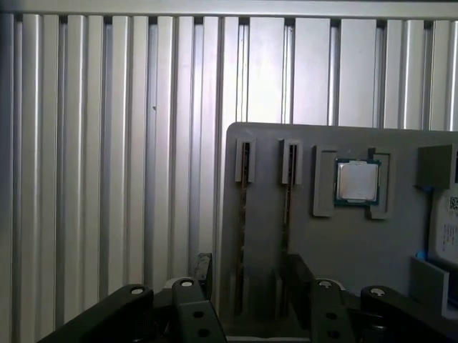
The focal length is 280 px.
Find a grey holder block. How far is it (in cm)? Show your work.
Location: (325, 153)
Edges: (324, 216), (325, 146)
Apparent size = sqrt((325 - 324)**2 + (216 - 146)**2) = 70 px
Real size ~ 5.6 cm
Distance = focal length * real size / apparent size = 280 * 5.6 / 70 = 22.4 cm
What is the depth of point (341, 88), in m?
0.24
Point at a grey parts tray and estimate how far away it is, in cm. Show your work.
Location: (360, 246)
Edges: (223, 221), (426, 231)
Apparent size = sqrt((426 - 223)**2 + (231 - 221)**2) = 203 px
Real size ~ 17.1 cm
Distance = focal length * real size / apparent size = 280 * 17.1 / 203 = 23.6 cm
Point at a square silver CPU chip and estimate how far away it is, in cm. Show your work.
Location: (356, 182)
Edges: (356, 203), (357, 160)
Apparent size = sqrt((357 - 356)**2 + (203 - 160)**2) = 43 px
Real size ~ 3.5 cm
Distance = focal length * real size / apparent size = 280 * 3.5 / 43 = 22.8 cm
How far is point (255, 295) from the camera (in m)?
0.24
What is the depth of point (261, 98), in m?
0.24
